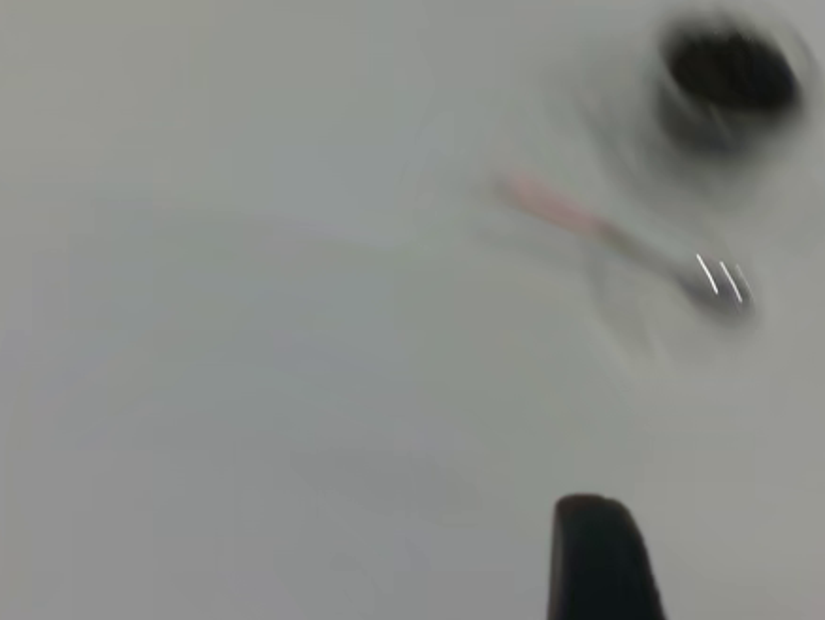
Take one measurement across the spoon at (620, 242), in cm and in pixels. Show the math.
Physical span ≈ 14.1 cm
Edges: (505, 191), (751, 301)
Apparent span = sqrt((751 - 505)^2 + (301 - 191)^2) = 269 px
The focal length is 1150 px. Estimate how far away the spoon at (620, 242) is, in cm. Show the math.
Distance from the camera = focal length * physical span / apparent span = 1150 * 14.1 / 269 = 60.3 cm
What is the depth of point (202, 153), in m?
0.614
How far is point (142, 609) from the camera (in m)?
0.490
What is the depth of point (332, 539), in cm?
51.5
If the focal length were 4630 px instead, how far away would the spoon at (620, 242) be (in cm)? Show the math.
Distance from the camera = focal length * physical span / apparent span = 4630 * 14.1 / 269 = 242.7 cm
